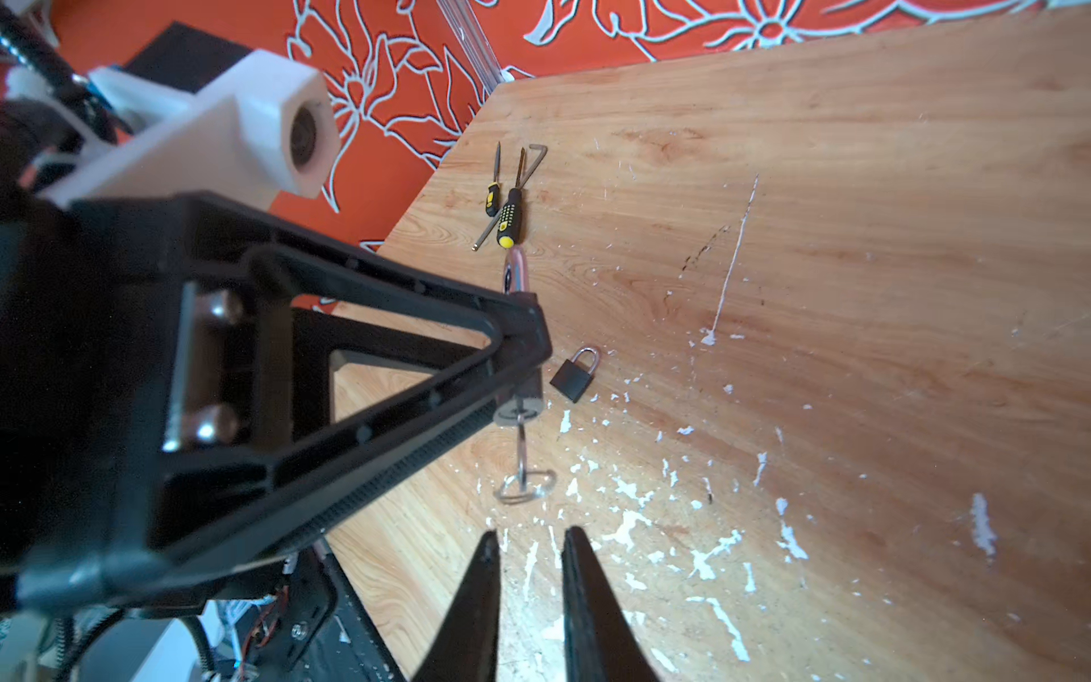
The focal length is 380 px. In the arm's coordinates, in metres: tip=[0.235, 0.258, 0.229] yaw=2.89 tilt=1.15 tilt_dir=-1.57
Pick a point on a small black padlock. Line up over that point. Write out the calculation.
Small black padlock: pixel (573, 377)
Going straight down, the gripper lands at: (687, 591)
Error right in the picture ≈ -0.063 m
Error up in the picture ≈ 0.157 m
Picture right, in the arm's axes = (cos(yaw), sin(yaw)) = (cos(2.89), sin(2.89)) = (-0.969, 0.249)
Picture up, in the arm's axes = (-sin(yaw), cos(yaw)) = (-0.249, -0.969)
Move = error right × picture right + error up × picture up = -0.063 × (-0.969, 0.249) + 0.157 × (-0.249, -0.969) = (0.022, -0.168) m
New position = tip + move = (0.235, 0.258) + (0.022, -0.168) = (0.257, 0.090) m
Length of the move = √(0.022² + (-0.168)²) = 0.169 m
Already lined up (within 0.02 m)? 0.169 ≥ 0.02, so no
